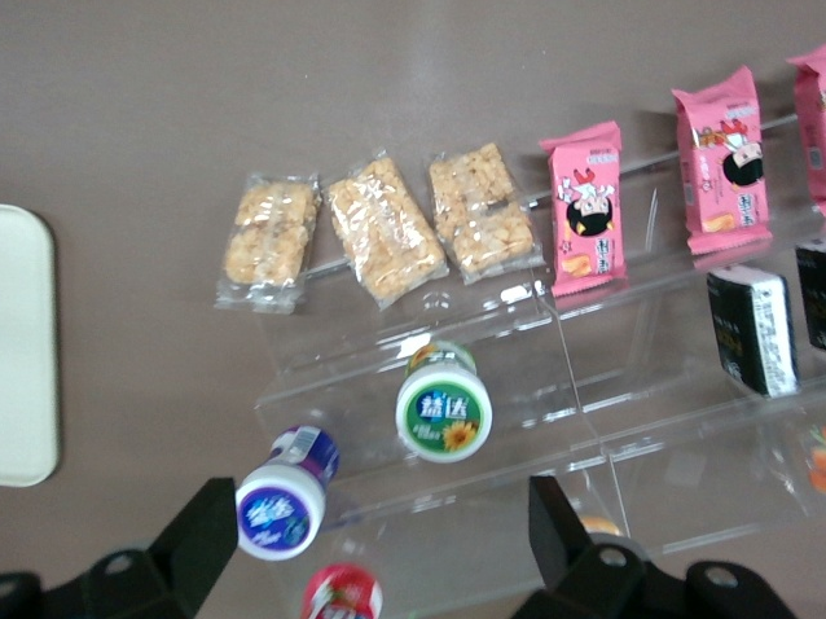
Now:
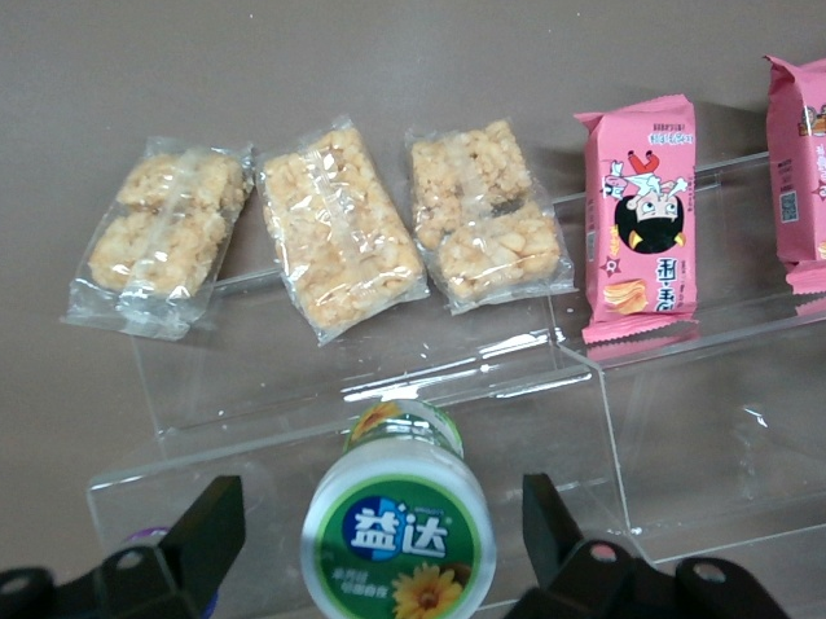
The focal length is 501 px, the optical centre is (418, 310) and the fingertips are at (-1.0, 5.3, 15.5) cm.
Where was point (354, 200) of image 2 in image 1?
[394, 211]
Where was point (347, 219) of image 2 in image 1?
[391, 225]
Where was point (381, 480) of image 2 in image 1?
[433, 383]
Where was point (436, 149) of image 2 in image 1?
[447, 169]
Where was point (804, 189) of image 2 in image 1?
[695, 184]
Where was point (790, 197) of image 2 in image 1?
[689, 188]
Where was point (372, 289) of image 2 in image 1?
[411, 272]
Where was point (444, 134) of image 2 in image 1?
[451, 155]
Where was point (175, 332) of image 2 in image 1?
[286, 308]
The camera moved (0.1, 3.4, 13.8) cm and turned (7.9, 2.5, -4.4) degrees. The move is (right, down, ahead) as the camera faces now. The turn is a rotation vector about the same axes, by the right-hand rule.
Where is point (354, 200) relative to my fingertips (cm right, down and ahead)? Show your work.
Same point in image 1: (394, 211)
Lens distortion: small
Without the rotation = (394, 211) rotated by (-7.9, -2.5, 4.4) degrees = (378, 279)
Parallax in y = 279 - 200 = 79 px
Pixels from centre = 279 - 310 = -31 px
Depth = (focal length × move down - pixels from centre × move ahead) / parallax = (501 × 3.4 - (-31) × 13.8) / 79 = (1703.4 - (-427.8)) / 79 = 2131.2 / 79 = 27.0 cm
Right of the camera = (x - centre x) × depth / focal length = (354 - 418) × 27.0 / 501 = -3.4 cm
Down from the camera = (y - centre y) × depth / focal length = (200 - 310) × 27.0 / 501 = -5.9 cm
Offset = (right, down, depth) - fingertips = (-3.4, -5.9, 27.0) - (-1.0, 5.3, 15.5) = (-2.4, -11.2, 11.5) cm
If I closed now, would that point be between the fingertips? no
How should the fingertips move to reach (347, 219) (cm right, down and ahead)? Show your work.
Same point in image 1: (391, 225)
Lens distortion: small
Without the rotation = (391, 225) rotated by (-7.9, -2.5, 4.4) degrees = (373, 292)
Parallax in y = 292 - 219 = 73 px
Pixels from centre = 292 - 310 = -18 px
Depth = (focal length × move down - pixels from centre × move ahead) / parallax = (501 × 3.4 - (-18) × 13.8) / 73 = (1703.4 - (-248.4)) / 73 = 1951.8 / 73 = 26.7 cm
Right of the camera = (x - centre x) × depth / focal length = (347 - 418) × 26.7 / 501 = -3.8 cm
Down from the camera = (y - centre y) × depth / focal length = (219 - 310) × 26.7 / 501 = -4.8 cm
Offset = (right, down, depth) - fingertips = (-3.8, -4.8, 26.7) - (-1.0, 5.3, 15.5) = (-2.8, -10.1, 11.2) cm
If I closed now, would that point be between the fingertips? no
